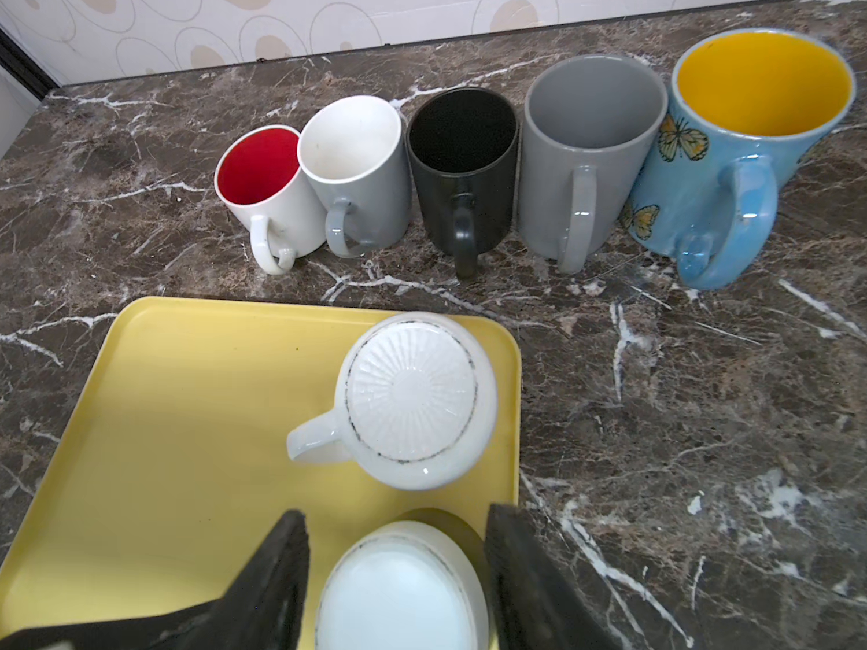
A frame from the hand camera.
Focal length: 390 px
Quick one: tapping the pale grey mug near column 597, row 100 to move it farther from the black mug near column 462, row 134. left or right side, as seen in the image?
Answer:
Left
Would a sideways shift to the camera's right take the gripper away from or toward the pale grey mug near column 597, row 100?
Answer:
Toward
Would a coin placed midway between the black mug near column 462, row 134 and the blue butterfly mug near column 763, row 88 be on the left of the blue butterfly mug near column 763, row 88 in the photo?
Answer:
Yes
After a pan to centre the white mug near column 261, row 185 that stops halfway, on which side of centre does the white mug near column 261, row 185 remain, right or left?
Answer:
Left
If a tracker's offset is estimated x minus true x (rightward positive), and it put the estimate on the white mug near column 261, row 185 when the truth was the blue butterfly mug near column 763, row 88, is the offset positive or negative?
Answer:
Negative
